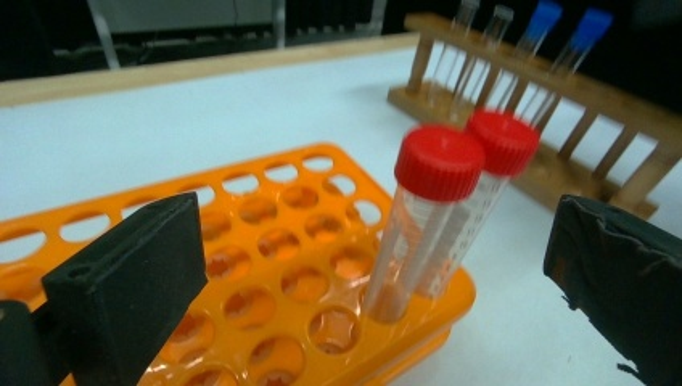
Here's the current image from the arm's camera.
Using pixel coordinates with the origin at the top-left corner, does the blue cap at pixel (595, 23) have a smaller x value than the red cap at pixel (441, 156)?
no
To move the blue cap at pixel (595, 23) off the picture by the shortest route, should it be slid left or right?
right
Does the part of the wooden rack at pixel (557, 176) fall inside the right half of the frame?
yes
